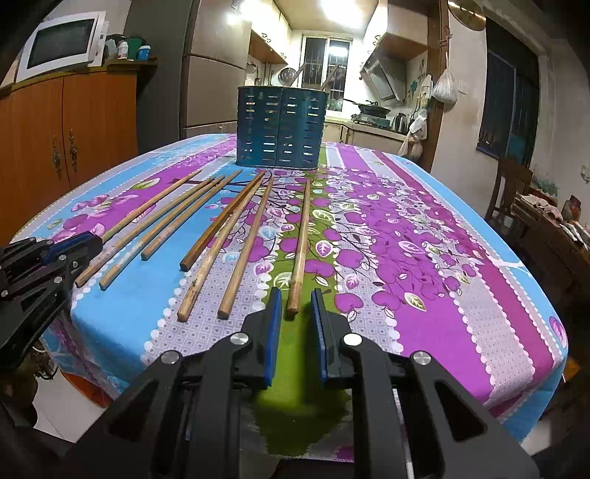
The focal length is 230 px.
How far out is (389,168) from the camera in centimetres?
49.1

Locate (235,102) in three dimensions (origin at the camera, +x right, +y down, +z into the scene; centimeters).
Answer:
(-36.4, -83.6, 112.1)

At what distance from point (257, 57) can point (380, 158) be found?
9.852 ft

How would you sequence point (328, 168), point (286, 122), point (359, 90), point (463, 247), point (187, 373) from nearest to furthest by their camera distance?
point (187, 373) < point (463, 247) < point (286, 122) < point (328, 168) < point (359, 90)

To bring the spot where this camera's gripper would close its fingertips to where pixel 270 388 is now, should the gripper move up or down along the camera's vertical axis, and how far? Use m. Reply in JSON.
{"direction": "down", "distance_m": 0.030}

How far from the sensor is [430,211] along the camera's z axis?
0.951ft

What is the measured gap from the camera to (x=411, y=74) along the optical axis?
1.529 meters

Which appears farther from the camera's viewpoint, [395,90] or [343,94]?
[343,94]

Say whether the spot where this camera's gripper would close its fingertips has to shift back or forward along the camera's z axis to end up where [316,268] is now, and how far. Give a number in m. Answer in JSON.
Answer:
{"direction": "forward", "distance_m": 0.034}

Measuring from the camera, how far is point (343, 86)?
2987mm

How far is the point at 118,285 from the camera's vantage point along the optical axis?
0.122 meters

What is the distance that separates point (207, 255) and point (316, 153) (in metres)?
0.286

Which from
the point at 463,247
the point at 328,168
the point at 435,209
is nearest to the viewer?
the point at 463,247

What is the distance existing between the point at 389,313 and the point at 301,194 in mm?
190

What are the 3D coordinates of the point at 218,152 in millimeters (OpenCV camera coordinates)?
(-178, -205, 462)

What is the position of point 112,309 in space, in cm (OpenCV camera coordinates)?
(-11.9, 4.3, 10.5)

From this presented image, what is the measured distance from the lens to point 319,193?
0.288 meters

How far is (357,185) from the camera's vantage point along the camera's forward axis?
0.336 m

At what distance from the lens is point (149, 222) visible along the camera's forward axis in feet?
0.634

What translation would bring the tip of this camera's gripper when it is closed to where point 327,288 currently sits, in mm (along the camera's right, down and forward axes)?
(19, -7, 18)

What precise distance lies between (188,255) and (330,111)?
12.311 feet

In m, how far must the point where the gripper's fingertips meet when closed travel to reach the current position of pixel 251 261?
0.053

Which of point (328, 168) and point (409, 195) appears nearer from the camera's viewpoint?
point (409, 195)

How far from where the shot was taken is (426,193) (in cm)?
36.6

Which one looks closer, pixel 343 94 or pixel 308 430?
pixel 308 430

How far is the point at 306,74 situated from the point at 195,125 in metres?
3.063

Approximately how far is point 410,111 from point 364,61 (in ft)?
3.715
